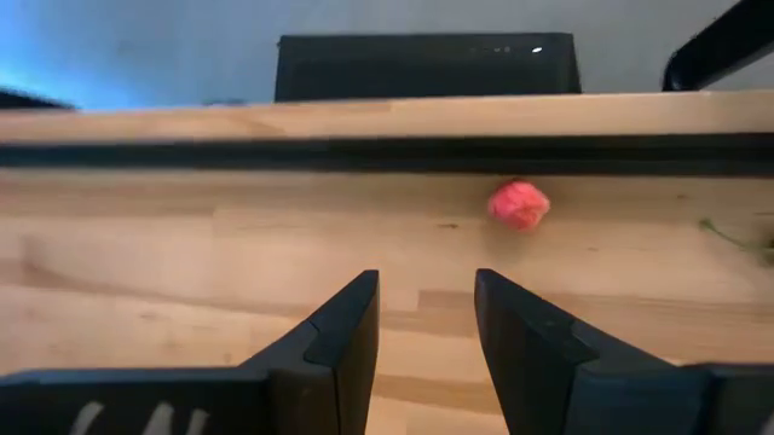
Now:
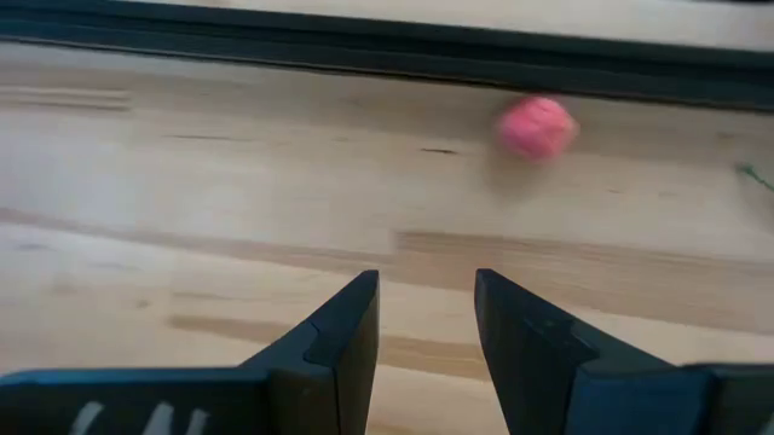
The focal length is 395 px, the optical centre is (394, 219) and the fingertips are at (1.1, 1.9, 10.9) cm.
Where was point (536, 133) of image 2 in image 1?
[515, 210]
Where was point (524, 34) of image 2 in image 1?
[498, 136]
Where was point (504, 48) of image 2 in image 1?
[485, 148]
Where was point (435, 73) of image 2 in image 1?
[436, 169]
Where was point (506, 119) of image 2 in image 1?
[492, 199]
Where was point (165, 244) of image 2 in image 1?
[243, 311]
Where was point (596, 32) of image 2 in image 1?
[553, 131]
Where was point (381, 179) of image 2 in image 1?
[402, 251]
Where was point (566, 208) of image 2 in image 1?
[554, 265]
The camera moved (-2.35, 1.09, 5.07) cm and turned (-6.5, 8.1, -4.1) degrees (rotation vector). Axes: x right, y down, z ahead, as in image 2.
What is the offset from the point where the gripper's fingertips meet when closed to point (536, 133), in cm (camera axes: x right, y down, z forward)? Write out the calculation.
In image 1: (515, 210)
Lens distortion: small
Corrected for the turn = (515, 210) rotated by (6.5, -8.1, 4.1) degrees = (459, 172)
Parallax in x = 459 − 536 = -77 px
Pixels from centre = 459 − 394 = 65 px
Depth = (focal length × move right − pixels from centre × move ahead) ÷ parallax = (395 × (-2.35) − 65 × 5.07) ÷ (-77) = (-928.25 − 329.55) ÷ (-77) = -1257.8 ÷ (-77) = 16.3 cm
Right of the camera = (x − centre x) × depth ÷ focal length = (536 − 394) × 16.3 ÷ 395 = 5.9 cm
Down from the camera = (y − centre y) × depth ÷ focal length = (133 − 219) × 16.3 ÷ 395 = -3.5 cm
Offset = (right, down, depth) − fingertips = (5.9, -3.5, 16.3) − (1.1, 1.9, 10.9) = (4.8, -5.4, 5.4) cm
If I closed now, would that point be between the fingertips? no
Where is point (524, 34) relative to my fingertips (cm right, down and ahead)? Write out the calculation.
In image 1: (498, 136)
Lens distortion: small
Corrected for the turn = (498, 136) rotated by (6.5, -8.1, 4.1) degrees = (449, 97)
Parallax in x = 449 − 524 = -75 px
Pixels from centre = 449 − 394 = 55 px
Depth = (focal length × move right − pixels from centre × move ahead) ÷ parallax = (395 × (-2.35) − 55 × 5.07) ÷ (-75) = (-928.25 − 278.85) ÷ (-75) = -1207.1 ÷ (-75) = 16.1 cm
Right of the camera = (x − centre x) × depth ÷ focal length = (524 − 394) × 16.1 ÷ 395 = 5.3 cm
Down from the camera = (y − centre y) × depth ÷ focal length = (34 − 219) × 16.1 ÷ 395 = -7.5 cm
Offset = (right, down, depth) − fingertips = (5.3, -7.5, 16.1) − (1.1, 1.9, 10.9) = (4.2, -9.4, 5.2) cm
If I closed now, would that point be between the fingertips? no
